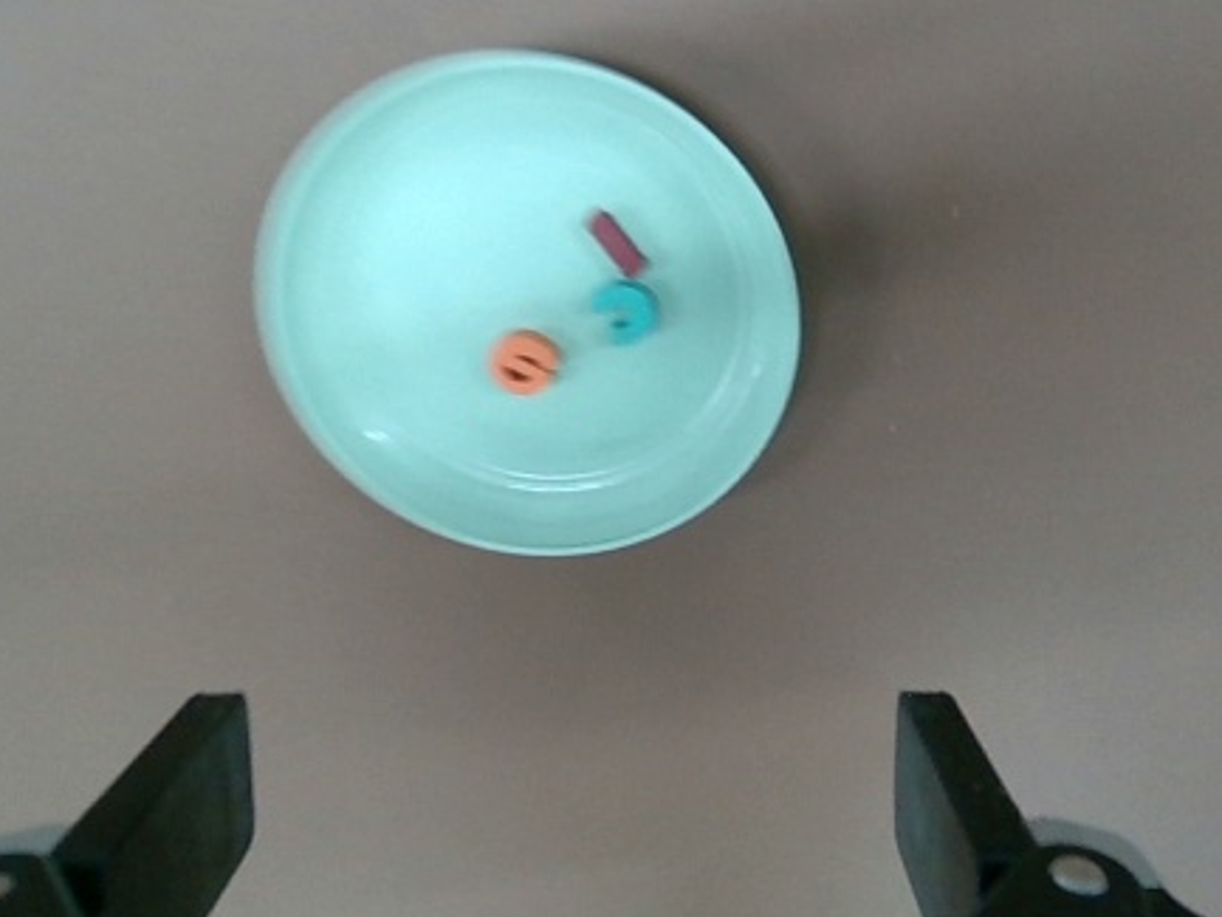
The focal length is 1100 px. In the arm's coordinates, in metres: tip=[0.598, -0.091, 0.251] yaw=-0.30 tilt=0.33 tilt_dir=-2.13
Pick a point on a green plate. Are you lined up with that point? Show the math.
Green plate: at (427, 218)
Spot straight below the gripper: (676, 202)
Offset right in the image ≈ -0.092 m
Offset up in the image ≈ -0.008 m
Image right, in the arm's axes = (cos(yaw), sin(yaw)) = (cos(-0.30), sin(-0.30)) = (0.955, -0.296)
Image up, in the arm's axes = (-sin(yaw), cos(yaw)) = (0.296, 0.955)
Move = offset right · image right + offset up · image up = -0.092 · (0.955, -0.296) + (-0.008) · (0.296, 0.955) = (-0.090, 0.020) m
Goal = tip + move = (0.598, -0.091) + (-0.090, 0.020) = (0.508, -0.071) m
Distance to move = √((-0.090)² + 0.020²) = 0.092 m
Lined up (within 0.02 m)? 0.092 ≥ 0.02, so no
